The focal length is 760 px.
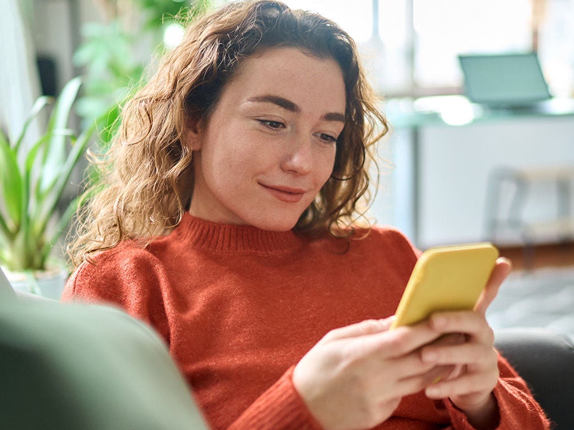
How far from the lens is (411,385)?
0.73 m

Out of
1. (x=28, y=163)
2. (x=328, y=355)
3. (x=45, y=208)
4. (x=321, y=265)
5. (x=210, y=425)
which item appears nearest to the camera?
(x=328, y=355)

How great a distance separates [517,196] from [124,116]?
3.71 m

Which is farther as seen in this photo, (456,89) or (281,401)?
(456,89)

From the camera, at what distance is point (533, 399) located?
40.7 inches

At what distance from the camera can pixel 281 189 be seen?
101cm

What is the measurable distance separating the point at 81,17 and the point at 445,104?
1.95m

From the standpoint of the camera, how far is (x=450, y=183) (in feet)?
15.1

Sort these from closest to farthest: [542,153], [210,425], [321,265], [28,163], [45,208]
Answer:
[210,425] < [321,265] < [28,163] < [45,208] < [542,153]

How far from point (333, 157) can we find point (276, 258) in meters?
0.16

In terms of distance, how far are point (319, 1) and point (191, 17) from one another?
3376 mm

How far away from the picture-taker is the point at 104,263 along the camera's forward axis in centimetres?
100

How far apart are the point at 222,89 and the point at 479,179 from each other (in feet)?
12.5

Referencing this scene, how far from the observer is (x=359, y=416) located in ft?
2.34

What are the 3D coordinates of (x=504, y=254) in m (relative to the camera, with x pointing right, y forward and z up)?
(1.32, 4.57, -0.24)

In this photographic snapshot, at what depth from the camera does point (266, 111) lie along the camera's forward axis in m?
0.98

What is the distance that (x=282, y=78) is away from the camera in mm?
991

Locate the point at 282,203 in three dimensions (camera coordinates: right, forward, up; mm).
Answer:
(-6, 1008, 16)

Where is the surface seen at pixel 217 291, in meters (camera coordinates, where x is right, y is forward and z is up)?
(-0.09, 0.97, -0.10)

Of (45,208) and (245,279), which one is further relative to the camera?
(45,208)

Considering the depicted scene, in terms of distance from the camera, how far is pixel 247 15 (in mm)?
1052

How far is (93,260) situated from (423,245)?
3.75 m

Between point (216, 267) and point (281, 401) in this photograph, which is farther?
point (216, 267)
